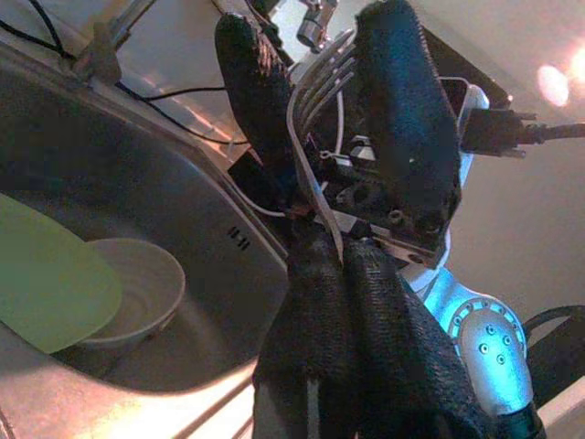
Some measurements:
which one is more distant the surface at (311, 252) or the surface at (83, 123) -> surface at (83, 123)
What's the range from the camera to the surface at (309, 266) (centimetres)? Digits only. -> 7.4
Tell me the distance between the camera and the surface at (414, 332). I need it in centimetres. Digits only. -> 6.1
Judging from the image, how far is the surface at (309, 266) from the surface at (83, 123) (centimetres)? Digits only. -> 49.3
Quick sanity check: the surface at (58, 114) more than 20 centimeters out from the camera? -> yep
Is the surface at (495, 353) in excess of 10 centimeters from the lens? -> yep
